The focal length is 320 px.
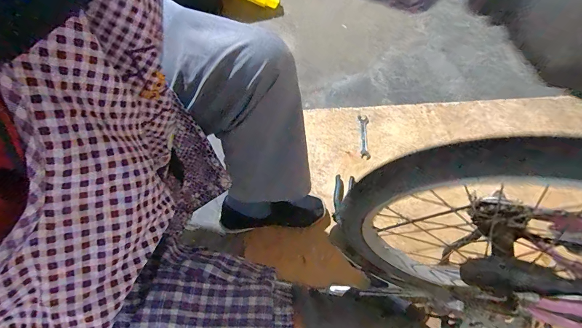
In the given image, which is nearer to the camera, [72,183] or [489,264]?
[72,183]

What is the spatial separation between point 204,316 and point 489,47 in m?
1.36

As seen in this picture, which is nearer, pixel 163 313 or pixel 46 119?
pixel 46 119

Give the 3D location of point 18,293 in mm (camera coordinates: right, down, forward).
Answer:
(-154, 73, 179)

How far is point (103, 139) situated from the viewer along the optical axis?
0.18 m

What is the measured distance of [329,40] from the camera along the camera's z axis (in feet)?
4.23

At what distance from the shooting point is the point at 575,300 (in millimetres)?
363

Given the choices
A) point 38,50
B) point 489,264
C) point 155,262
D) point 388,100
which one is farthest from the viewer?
point 388,100

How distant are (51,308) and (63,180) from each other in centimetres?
7.8

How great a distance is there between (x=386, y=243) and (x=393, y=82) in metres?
0.73

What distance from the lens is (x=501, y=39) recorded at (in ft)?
3.91

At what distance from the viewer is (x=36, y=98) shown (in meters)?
0.15

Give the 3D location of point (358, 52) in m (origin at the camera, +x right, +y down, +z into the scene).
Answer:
(0.268, -0.446, 1.264)

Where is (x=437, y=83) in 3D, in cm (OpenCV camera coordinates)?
(51.1, -28.0, 110.8)

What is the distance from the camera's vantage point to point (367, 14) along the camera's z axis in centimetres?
131.9

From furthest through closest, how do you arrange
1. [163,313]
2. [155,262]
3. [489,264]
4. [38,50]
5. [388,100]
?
[388,100] > [489,264] > [155,262] > [163,313] > [38,50]

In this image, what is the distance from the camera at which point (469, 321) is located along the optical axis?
434 mm

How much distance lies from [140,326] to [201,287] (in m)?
0.06

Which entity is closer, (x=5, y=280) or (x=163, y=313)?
(x=5, y=280)

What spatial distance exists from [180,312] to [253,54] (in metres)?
0.33

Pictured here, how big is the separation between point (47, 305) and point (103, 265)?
0.03m

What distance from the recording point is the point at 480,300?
363 millimetres

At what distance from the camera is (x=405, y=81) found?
1116 millimetres
